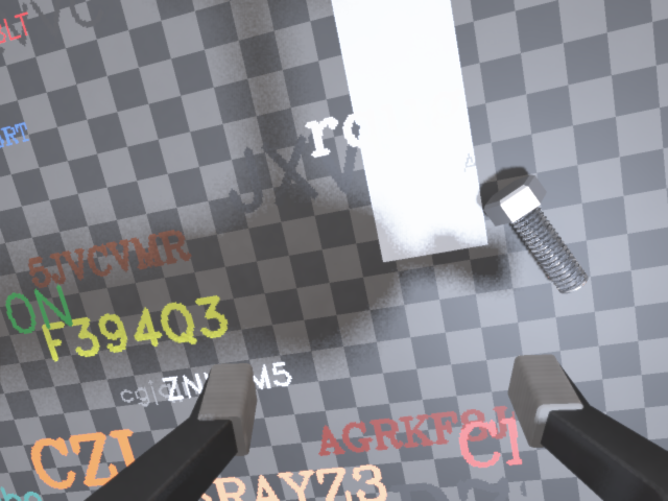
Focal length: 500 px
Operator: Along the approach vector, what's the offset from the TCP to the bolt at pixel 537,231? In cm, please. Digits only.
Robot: 6.1
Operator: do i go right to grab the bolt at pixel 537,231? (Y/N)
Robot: Y.
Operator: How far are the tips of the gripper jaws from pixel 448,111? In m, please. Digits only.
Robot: 0.108
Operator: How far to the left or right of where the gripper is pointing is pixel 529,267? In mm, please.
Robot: right 65
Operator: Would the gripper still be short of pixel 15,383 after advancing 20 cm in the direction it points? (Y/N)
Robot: N.
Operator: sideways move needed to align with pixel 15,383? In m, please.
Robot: left 0.170
